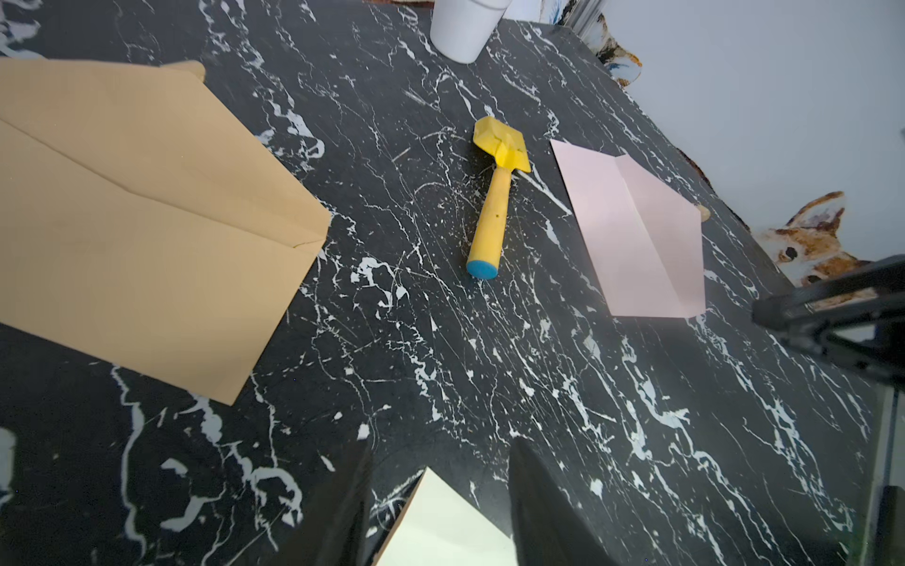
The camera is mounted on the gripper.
How far does the yellow toy hammer sit from the gripper fingertips? Reply in plain English. The distance from the fingertips to the yellow toy hammer is 0.277 m.
How far does the cream envelope at 639,225 sit from the gripper fingertips? Reply in plain English. The distance from the fingertips to the cream envelope at 639,225 is 0.382 m.
